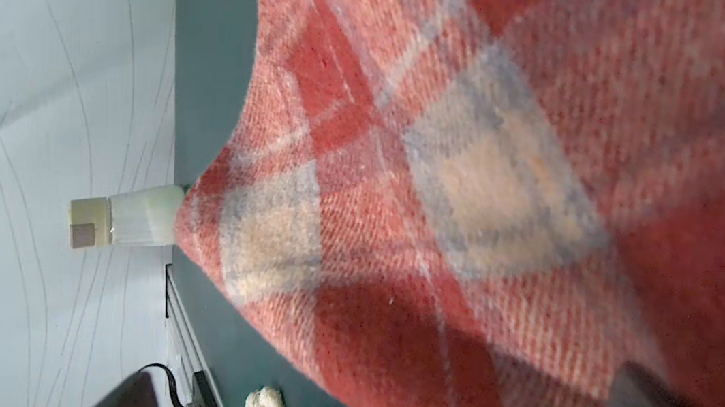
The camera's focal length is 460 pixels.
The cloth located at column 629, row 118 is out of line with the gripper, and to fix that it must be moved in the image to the left.
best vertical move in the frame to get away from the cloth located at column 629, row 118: down
